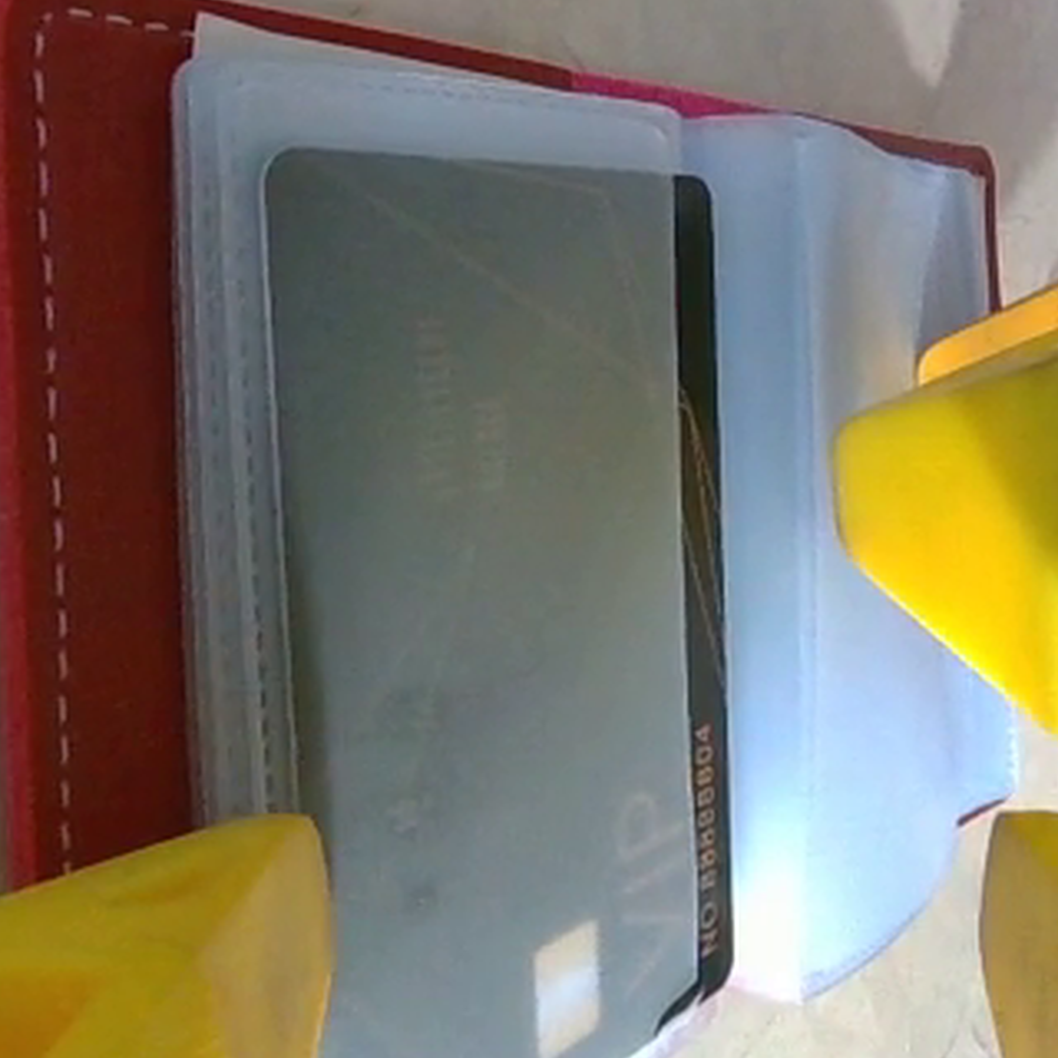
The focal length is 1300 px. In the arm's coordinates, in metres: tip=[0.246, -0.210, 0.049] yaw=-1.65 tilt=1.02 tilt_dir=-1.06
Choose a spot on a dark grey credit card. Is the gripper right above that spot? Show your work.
Dark grey credit card: at (497, 590)
Where the gripper would land: (444, 835)
Gap right in the image ≈ 0.005 m
Gap up in the image ≈ 0.019 m
Image right, in the arm's axes = (cos(yaw), sin(yaw)) = (cos(-1.65), sin(-1.65)) = (-0.079, -0.997)
Image up, in the arm's axes = (-sin(yaw), cos(yaw)) = (0.997, -0.079)
Move = gap right × image right + gap up × image up = 0.005 × (-0.079, -0.997) + 0.019 × (0.997, -0.079) = (0.019, -0.006) m
Target = tip + move = (0.246, -0.210) + (0.019, -0.006) = (0.265, -0.216) m
Length of the move = √(0.019² + (-0.006)²) = 0.01992 m
Lined up (within 0.02 m)? 0.01992 < 0.02, so yes
